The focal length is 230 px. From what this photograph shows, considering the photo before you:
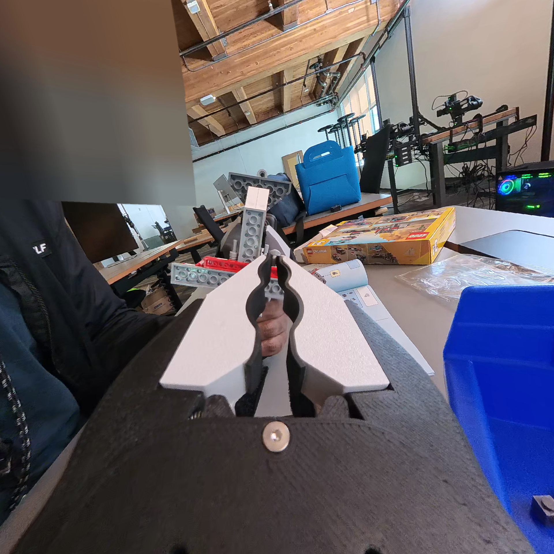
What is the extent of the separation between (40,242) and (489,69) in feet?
13.463

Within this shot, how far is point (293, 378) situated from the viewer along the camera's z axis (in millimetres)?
243

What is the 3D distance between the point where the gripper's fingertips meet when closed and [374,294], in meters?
0.256

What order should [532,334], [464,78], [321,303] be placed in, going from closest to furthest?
1. [321,303]
2. [532,334]
3. [464,78]

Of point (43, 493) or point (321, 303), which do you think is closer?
point (321, 303)

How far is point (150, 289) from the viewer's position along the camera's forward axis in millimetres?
2784

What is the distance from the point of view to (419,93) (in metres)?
3.661

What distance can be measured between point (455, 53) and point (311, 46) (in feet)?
7.094

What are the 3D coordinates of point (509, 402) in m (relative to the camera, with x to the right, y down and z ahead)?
(0.156, 0.084, 0.156)

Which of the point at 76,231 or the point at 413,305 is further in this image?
the point at 76,231

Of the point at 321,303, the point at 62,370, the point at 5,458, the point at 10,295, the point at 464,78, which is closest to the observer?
the point at 321,303

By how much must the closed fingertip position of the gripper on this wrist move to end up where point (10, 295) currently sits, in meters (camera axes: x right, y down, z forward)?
(-0.301, 0.035, 0.111)

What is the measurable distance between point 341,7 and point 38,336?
17.734ft

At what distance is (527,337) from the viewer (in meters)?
0.139

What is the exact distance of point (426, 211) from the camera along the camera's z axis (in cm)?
50.8

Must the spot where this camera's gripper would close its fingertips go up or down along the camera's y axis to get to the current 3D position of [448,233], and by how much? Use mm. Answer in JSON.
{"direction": "up", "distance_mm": 72}

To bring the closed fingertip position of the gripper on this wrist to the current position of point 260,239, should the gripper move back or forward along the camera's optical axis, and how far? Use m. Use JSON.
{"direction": "forward", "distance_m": 0.019}

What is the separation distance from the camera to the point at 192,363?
6.9cm

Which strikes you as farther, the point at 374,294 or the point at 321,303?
the point at 374,294

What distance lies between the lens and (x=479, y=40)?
2.541 m

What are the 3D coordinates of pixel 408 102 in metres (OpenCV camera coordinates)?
(2.226, -2.952, 3.928)

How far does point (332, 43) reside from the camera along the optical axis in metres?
3.805

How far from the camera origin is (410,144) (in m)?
2.290

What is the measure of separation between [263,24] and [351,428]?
5444 mm

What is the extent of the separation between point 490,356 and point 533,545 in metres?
0.090

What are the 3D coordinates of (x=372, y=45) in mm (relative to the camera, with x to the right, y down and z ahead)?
(1884, -4579, 4591)

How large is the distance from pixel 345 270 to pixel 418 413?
34.0 cm
